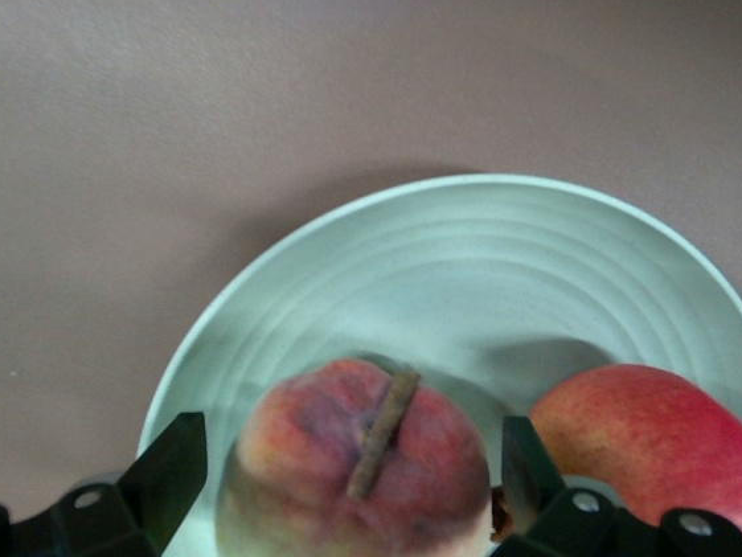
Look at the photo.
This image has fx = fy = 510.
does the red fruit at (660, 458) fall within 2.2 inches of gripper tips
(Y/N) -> N
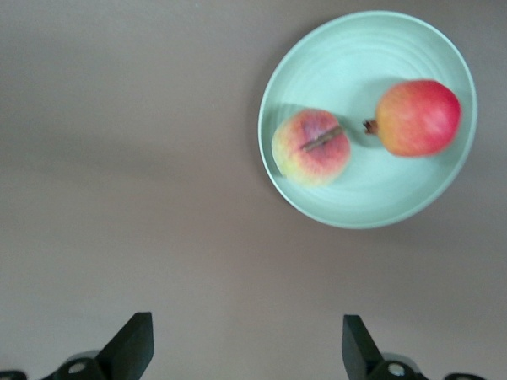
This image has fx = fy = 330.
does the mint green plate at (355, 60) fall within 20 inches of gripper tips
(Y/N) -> Y
